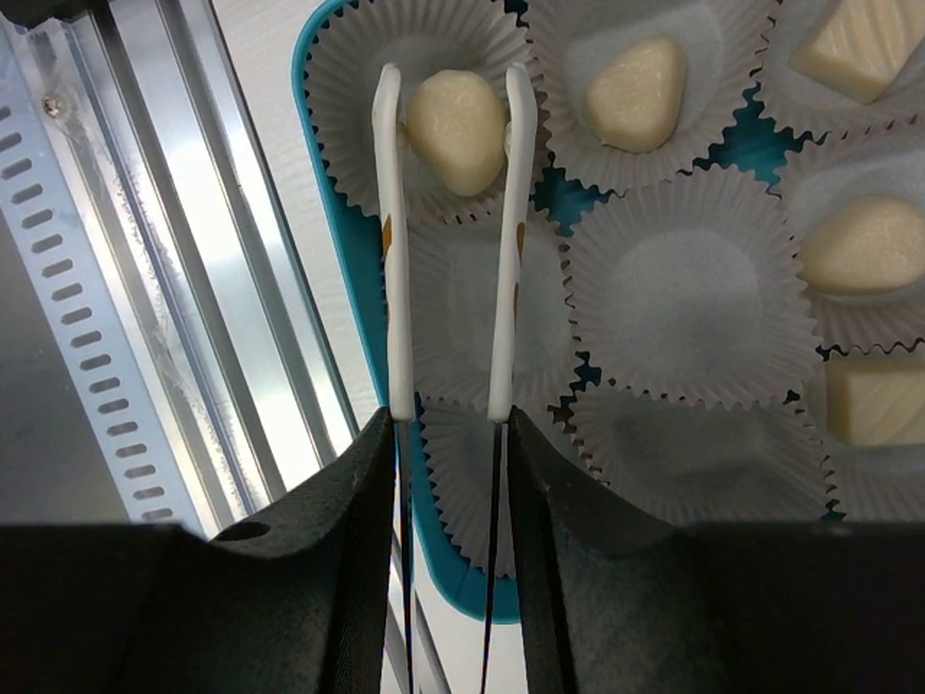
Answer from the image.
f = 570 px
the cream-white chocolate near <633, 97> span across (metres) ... 0.028
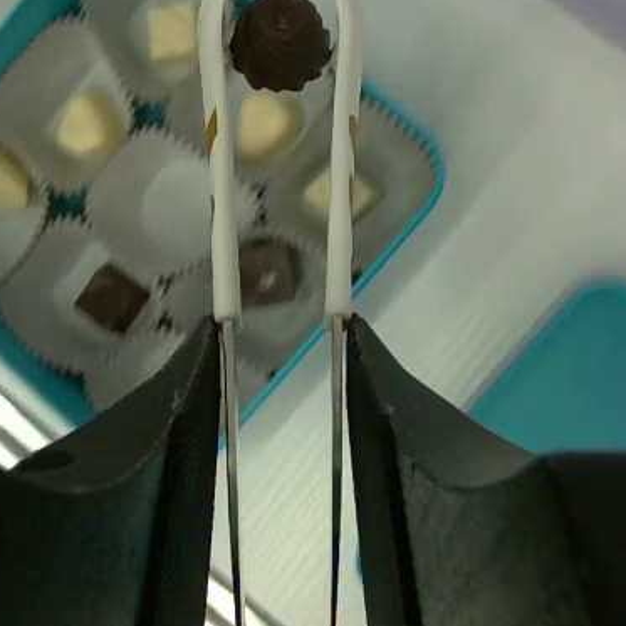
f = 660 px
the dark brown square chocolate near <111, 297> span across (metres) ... 0.028
